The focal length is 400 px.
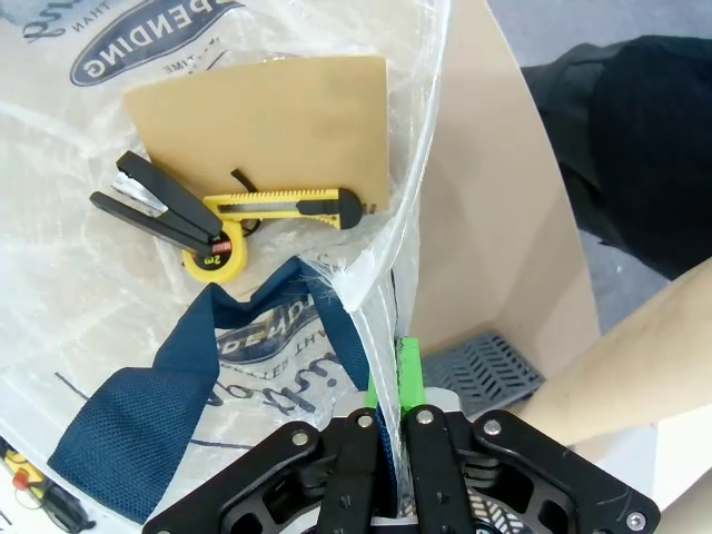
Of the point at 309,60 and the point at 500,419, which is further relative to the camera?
the point at 309,60

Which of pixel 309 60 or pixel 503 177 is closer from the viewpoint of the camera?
pixel 309 60

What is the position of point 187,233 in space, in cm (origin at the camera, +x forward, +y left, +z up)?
(32.1, 14.4, 3.5)

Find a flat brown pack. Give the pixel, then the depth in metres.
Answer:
(267, 124), 0.289 metres

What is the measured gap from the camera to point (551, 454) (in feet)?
0.27

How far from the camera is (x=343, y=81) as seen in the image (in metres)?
0.26

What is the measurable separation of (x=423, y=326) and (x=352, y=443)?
0.34 meters

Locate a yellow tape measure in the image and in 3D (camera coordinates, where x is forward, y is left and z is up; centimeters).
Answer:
(218, 257), at (34.6, 12.3, 1.5)

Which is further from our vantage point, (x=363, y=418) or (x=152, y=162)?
(x=152, y=162)

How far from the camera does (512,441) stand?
0.09m

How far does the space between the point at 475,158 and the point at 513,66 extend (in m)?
0.11

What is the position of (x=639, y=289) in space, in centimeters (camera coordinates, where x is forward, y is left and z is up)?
(141.8, -119.6, -6.4)

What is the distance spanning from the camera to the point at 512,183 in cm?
38.2

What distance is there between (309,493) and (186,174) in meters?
0.30

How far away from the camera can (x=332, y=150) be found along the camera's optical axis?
0.31 metres

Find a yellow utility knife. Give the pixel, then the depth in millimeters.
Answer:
(283, 204), 335 millimeters

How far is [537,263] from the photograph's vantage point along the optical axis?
0.41m

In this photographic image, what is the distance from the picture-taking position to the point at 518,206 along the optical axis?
39.0 cm

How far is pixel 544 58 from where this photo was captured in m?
1.00

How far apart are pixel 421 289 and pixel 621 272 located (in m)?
1.40
